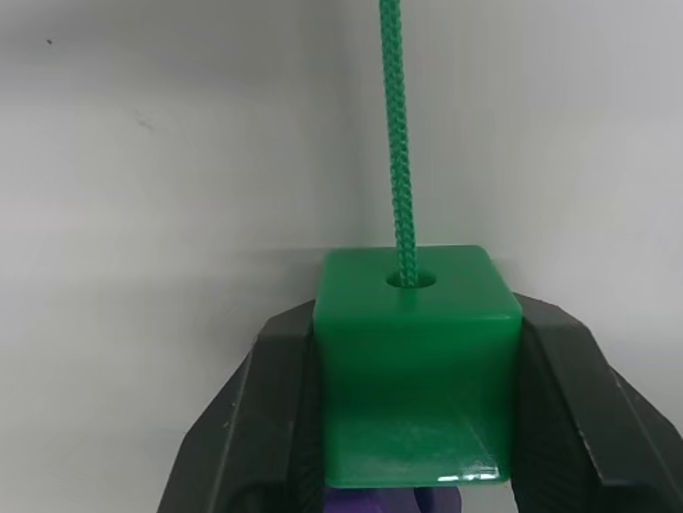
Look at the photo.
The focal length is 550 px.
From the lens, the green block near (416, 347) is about 7 cm away.
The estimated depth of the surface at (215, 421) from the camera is 7 cm.
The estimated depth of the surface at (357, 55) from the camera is 8 cm.
